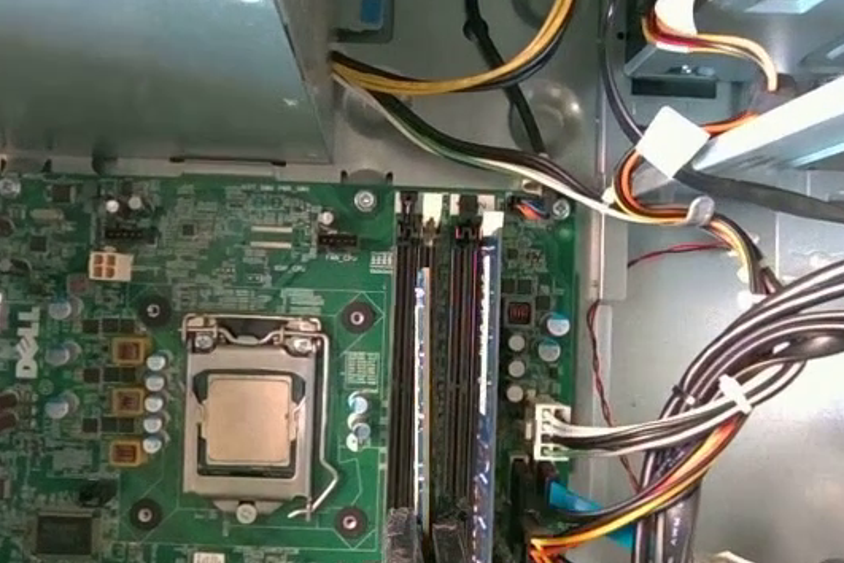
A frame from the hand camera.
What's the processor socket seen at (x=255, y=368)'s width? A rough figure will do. 50 mm
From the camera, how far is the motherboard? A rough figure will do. 230 mm
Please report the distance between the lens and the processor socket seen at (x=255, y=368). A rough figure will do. 228 mm
